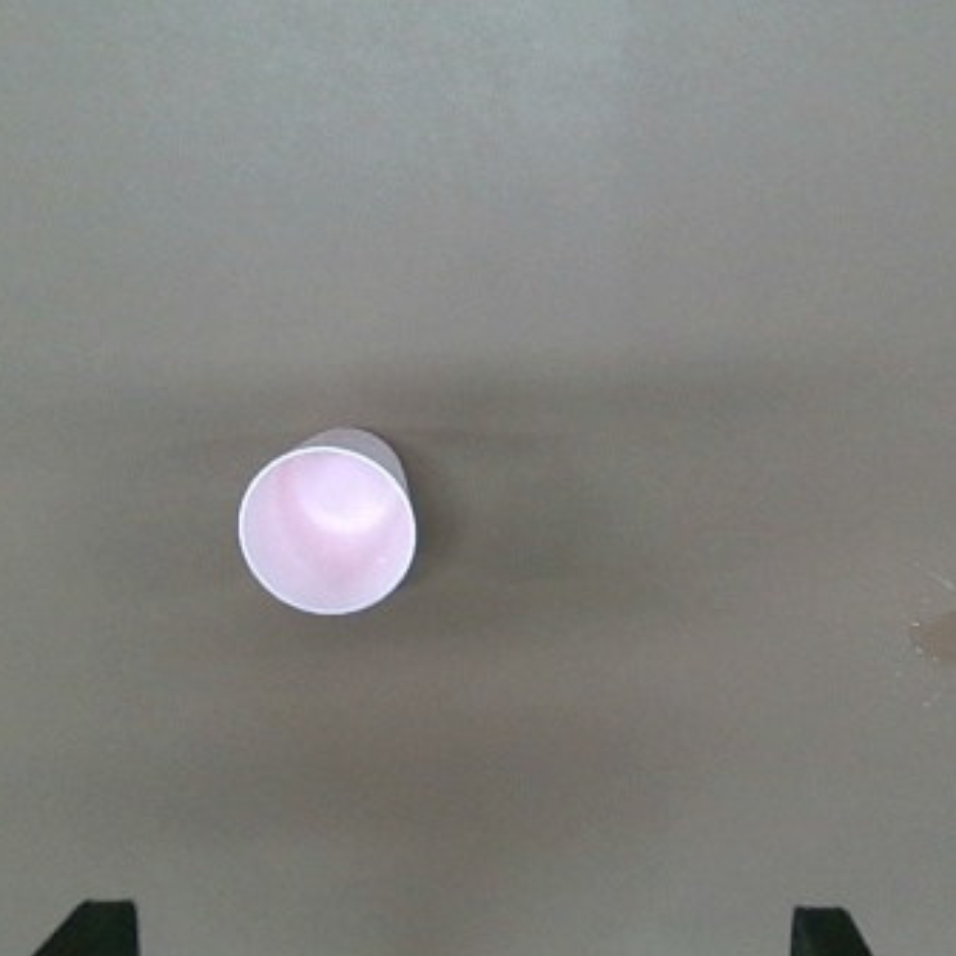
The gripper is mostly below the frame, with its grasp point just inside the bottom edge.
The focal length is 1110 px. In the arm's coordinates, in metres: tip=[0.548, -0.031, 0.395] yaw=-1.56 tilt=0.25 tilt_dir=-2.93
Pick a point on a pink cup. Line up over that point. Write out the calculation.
Pink cup: pixel (325, 513)
Where the gripper would land: (477, 375)
Offset right in the image ≈ -0.078 m
Offset up in the image ≈ -0.065 m
Image right, in the arm's axes = (cos(yaw), sin(yaw)) = (cos(-1.56), sin(-1.56)) = (0.011, -1.000)
Image up, in the arm's axes = (-sin(yaw), cos(yaw)) = (1.000, 0.011)
Move = offset right · image right + offset up · image up = -0.078 · (0.011, -1.000) + (-0.065) · (1.000, 0.011) = (-0.066, 0.077) m
Target = tip + move = (0.548, -0.031) + (-0.066, 0.077) = (0.482, 0.046) m
Length of the move = √((-0.066)² + 0.077²) = 0.101 m
Lined up to begin with (within 0.02 m)? 0.101 ≥ 0.02, so no
